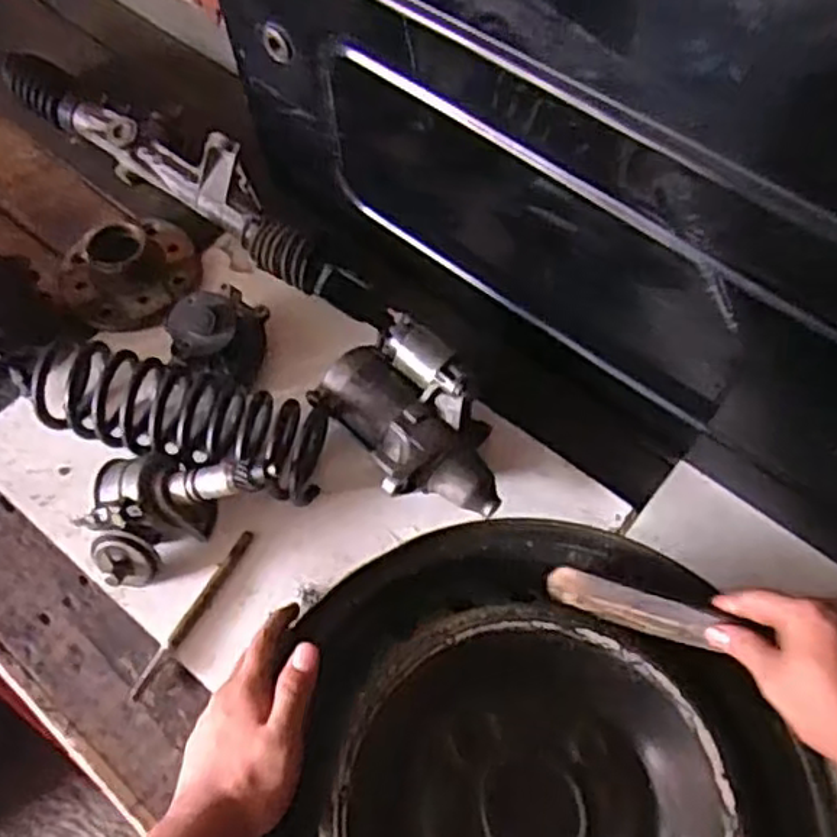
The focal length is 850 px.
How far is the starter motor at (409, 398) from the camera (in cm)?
76.7
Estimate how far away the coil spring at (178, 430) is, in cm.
76.9
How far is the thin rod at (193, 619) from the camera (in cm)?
73.0
